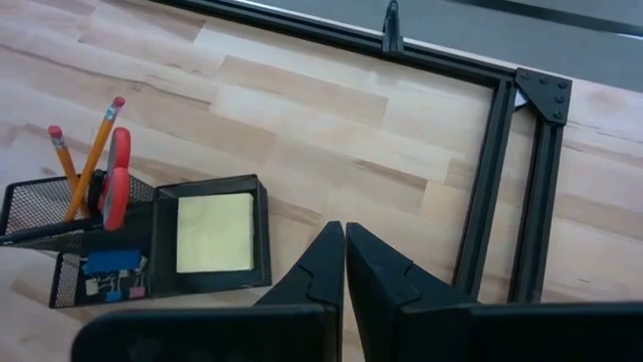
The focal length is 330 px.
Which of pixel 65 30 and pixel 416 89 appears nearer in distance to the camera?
pixel 416 89

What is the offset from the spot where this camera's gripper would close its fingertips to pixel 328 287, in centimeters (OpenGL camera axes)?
(-0.9, -0.3, 4.4)

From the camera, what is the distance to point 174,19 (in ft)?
1.527

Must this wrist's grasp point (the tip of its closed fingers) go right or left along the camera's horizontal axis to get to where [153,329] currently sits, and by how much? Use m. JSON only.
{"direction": "left", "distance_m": 0.029}

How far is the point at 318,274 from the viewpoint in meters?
0.070

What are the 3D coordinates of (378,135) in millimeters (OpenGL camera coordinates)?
(70, 53, -391)

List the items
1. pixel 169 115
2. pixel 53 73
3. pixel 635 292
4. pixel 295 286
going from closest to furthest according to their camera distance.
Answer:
pixel 295 286
pixel 635 292
pixel 169 115
pixel 53 73

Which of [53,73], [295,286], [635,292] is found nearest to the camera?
[295,286]

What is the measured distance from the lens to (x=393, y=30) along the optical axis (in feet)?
1.314

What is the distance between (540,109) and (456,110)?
0.088 metres

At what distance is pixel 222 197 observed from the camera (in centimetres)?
34.7

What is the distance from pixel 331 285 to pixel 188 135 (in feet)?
1.255

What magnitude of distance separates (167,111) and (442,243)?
0.366 metres

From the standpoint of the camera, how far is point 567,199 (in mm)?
353

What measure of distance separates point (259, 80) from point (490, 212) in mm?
314

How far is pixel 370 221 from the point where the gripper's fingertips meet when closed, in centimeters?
25.3

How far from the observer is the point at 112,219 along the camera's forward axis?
0.794ft

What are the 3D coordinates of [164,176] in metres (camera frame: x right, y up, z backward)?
(-0.183, 0.004, -0.386)

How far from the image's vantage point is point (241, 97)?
41.8 centimetres

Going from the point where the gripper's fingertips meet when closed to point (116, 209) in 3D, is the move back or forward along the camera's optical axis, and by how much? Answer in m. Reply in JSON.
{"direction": "forward", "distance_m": 0.129}

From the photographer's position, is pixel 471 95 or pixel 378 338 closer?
pixel 378 338

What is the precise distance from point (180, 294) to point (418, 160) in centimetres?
29.1

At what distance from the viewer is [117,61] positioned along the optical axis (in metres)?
0.446

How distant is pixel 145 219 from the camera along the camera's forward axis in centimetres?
34.9

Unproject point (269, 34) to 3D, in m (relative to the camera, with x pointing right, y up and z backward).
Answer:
(-0.068, 0.199, -0.448)

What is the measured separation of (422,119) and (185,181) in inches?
11.46

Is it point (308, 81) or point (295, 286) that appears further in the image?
point (308, 81)
